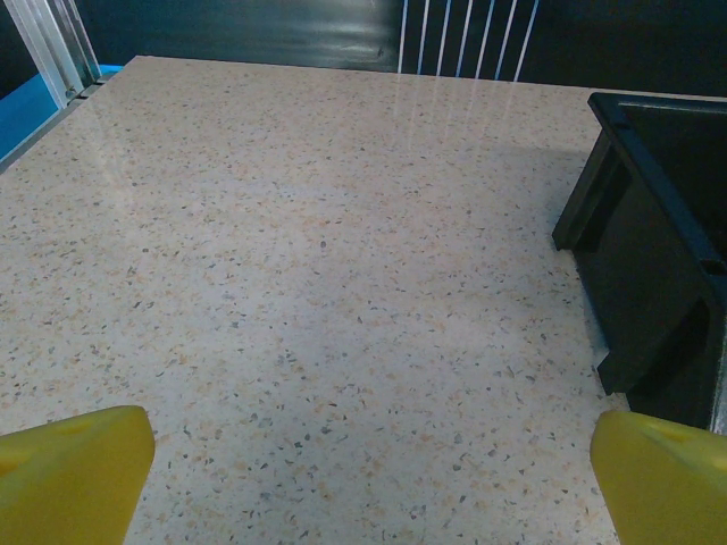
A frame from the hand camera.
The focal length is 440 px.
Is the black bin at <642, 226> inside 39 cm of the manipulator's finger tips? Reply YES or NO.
YES.
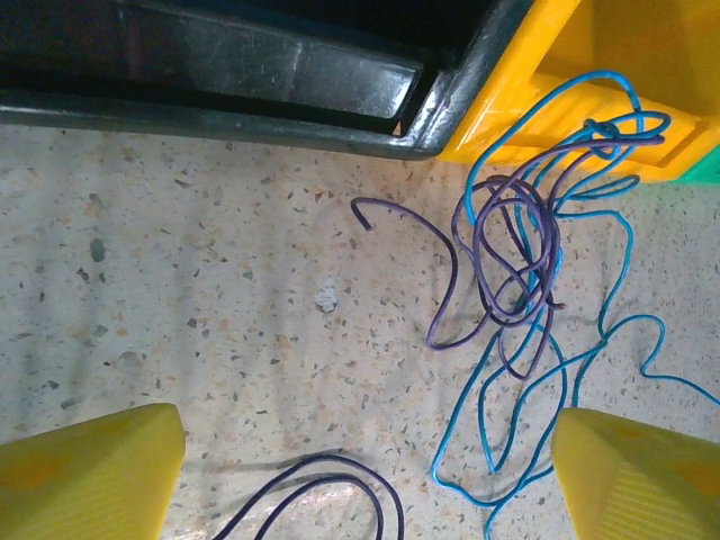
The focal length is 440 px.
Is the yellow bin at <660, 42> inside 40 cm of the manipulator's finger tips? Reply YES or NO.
YES.
